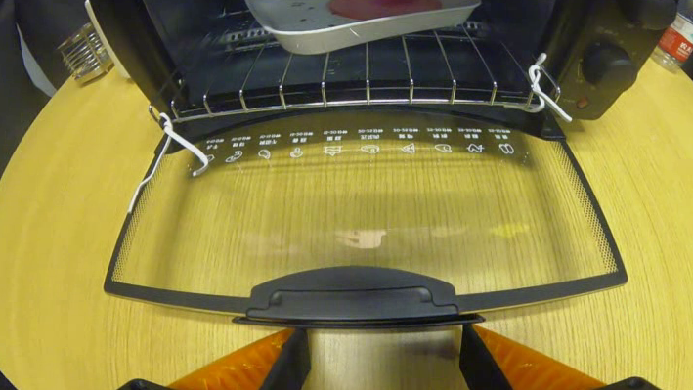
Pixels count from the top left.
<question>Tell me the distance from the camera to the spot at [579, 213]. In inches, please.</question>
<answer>6.4 inches</answer>
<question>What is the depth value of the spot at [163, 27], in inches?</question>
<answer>6.3 inches</answer>
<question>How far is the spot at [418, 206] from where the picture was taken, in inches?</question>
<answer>7.1 inches</answer>
